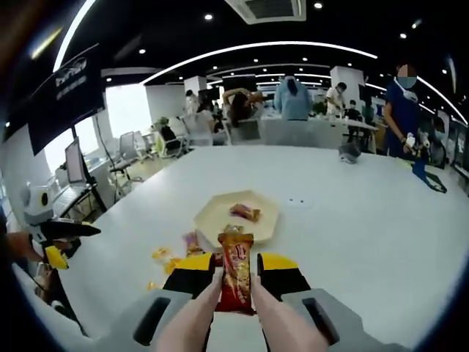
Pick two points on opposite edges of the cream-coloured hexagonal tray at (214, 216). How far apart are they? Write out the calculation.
True span ≈ 21.1 cm
Edge pixels: (195, 223), (279, 212)
Apparent span = √((279 - 195)² + (223 - 212)²) = 85 px
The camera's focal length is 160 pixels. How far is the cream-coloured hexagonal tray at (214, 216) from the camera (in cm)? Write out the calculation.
Distance from the camera = focal length · true span / apparent span = 160 · 21.1 / 85 = 39.7 cm
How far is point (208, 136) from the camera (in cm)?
203.3
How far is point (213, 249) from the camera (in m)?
0.312
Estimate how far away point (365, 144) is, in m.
2.977
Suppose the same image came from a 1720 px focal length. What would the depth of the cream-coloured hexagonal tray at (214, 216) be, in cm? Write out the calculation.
Distance from the camera = focal length · true span / apparent span = 1720 · 21.1 / 85 = 427.0 cm
